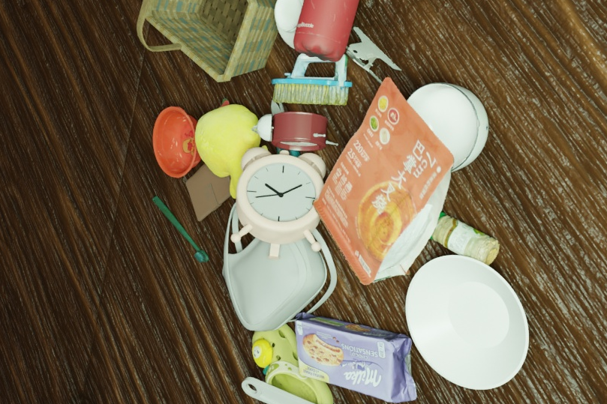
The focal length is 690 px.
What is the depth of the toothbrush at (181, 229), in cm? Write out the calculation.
Opposite edges: (152, 198), (206, 262)
Real size across the line of sight ~ 16.1 cm
Size in the image = sqrt((206 - 152)**2 + (262 - 198)**2) = 84 px
Distance = focal length * real size / size in the image = 690 * 16.1 / 84 = 132.3 cm
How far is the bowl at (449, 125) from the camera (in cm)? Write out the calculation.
Opposite edges: (424, 85), (473, 160)
Real size across the line of sight ~ 11.3 cm
Size in the image = sqrt((473 - 424)**2 + (160 - 85)**2) = 90 px
Distance = focal length * real size / size in the image = 690 * 11.3 / 90 = 86.6 cm
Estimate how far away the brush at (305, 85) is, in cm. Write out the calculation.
Opposite edges: (271, 81), (351, 83)
Real size across the line of sight ~ 12.0 cm
Size in the image = sqrt((351 - 271)**2 + (83 - 81)**2) = 80 px
Distance = focal length * real size / size in the image = 690 * 12.0 / 80 = 103.5 cm
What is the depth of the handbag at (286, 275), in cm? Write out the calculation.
Opposite edges: (232, 206), (319, 307)
Real size across the line of sight ~ 21.7 cm
Size in the image = sqrt((319 - 232)**2 + (307 - 206)**2) = 133 px
Distance = focal length * real size / size in the image = 690 * 21.7 / 133 = 112.6 cm
